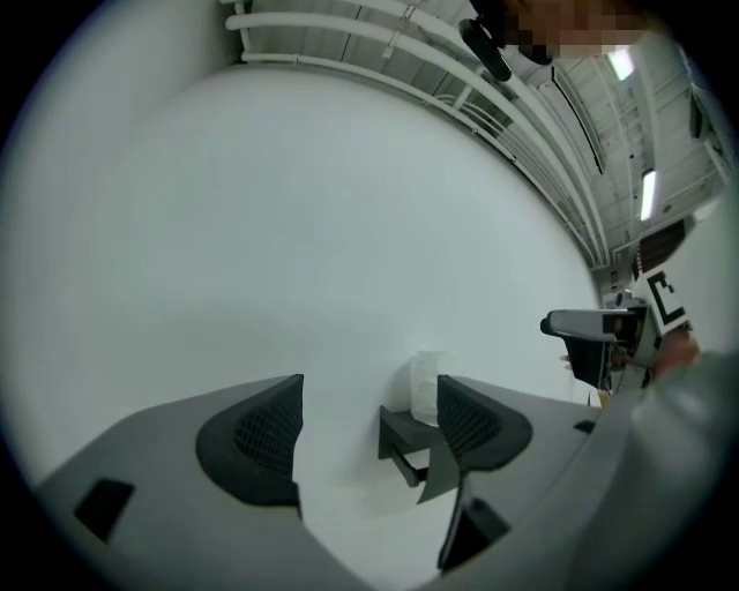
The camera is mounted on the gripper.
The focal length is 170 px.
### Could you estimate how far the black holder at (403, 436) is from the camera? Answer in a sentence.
The distance from the camera to the black holder at (403, 436) is 0.16 m.

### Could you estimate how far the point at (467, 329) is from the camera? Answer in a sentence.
The distance from the camera to the point at (467, 329) is 0.33 m.

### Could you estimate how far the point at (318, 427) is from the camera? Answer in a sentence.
The distance from the camera to the point at (318, 427) is 0.19 m.

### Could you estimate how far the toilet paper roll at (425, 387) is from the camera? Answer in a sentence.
The distance from the camera to the toilet paper roll at (425, 387) is 0.21 m.

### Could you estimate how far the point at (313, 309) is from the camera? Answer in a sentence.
The distance from the camera to the point at (313, 309) is 0.24 m.

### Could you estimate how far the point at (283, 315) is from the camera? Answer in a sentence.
The distance from the camera to the point at (283, 315) is 0.22 m.

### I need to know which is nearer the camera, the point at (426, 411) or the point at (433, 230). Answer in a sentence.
Of the two, the point at (426, 411) and the point at (433, 230), the one nearest the camera is the point at (426, 411).

